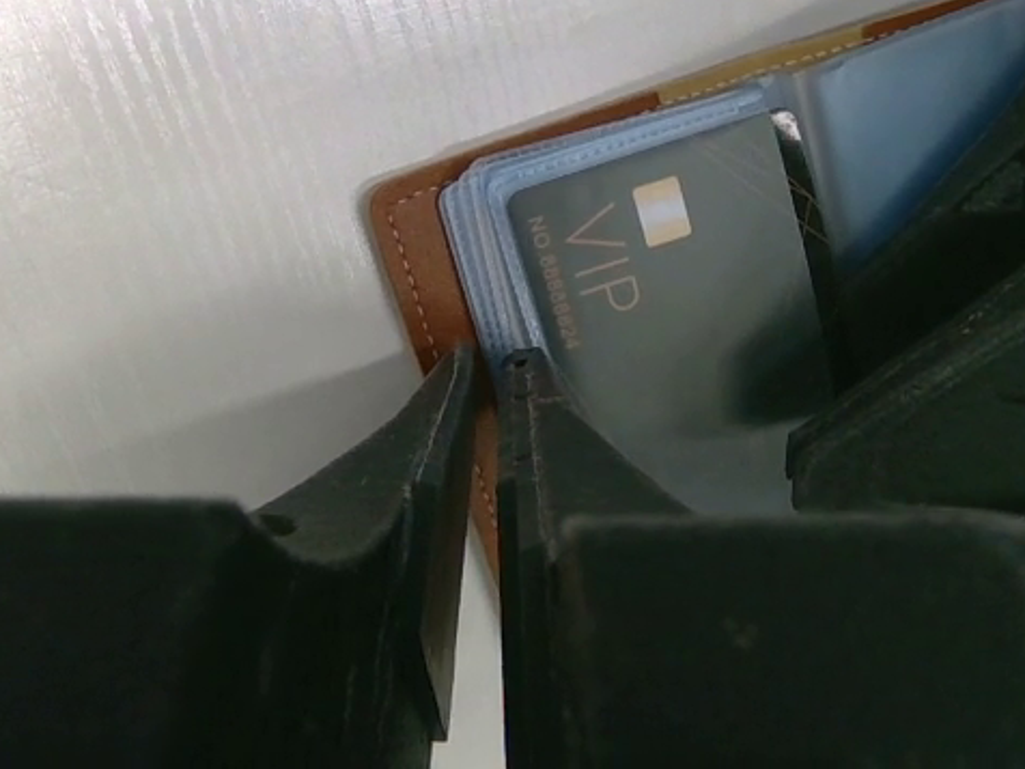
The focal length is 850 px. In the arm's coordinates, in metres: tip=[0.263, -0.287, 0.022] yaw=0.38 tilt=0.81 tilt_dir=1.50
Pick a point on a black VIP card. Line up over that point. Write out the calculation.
Black VIP card: at (672, 257)
Where the gripper would land: (493, 366)
Gap right in the picture ≈ 0.032 m
Gap up in the picture ≈ 0.018 m
Picture right, in the arm's axes = (cos(yaw), sin(yaw)) = (cos(0.38), sin(0.38)) = (0.929, 0.371)
Picture up, in the arm's axes = (-sin(yaw), cos(yaw)) = (-0.371, 0.929)
Move = gap right × picture right + gap up × picture up = 0.032 × (0.929, 0.371) + 0.018 × (-0.371, 0.929) = (0.023, 0.029) m
New position = tip + move = (0.263, -0.287) + (0.023, 0.029) = (0.286, -0.258) m
Length of the move = √(0.023² + 0.029²) = 0.037 m
Lined up before moving (within 0.02 m)? 0.037 ≥ 0.02, so no
